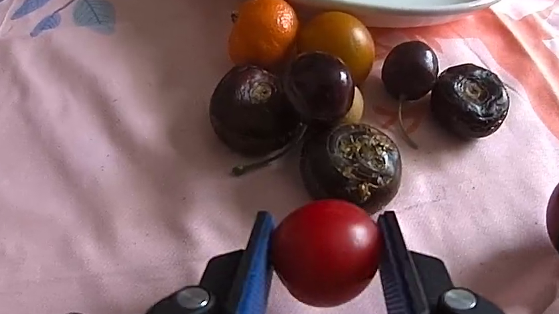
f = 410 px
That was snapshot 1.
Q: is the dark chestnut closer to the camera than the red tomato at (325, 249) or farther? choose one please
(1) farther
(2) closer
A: 1
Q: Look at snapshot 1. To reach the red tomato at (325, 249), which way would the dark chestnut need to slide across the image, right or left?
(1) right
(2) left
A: 2
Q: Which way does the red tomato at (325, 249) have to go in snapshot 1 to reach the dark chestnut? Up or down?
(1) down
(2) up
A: 2
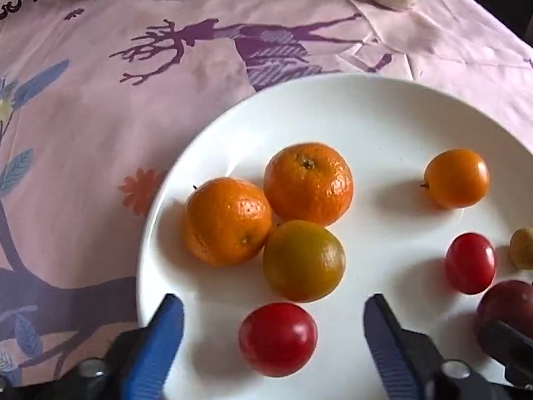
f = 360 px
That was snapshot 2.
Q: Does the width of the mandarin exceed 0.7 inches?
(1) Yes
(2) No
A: 1
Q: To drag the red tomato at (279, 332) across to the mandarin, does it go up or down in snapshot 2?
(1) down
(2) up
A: 2
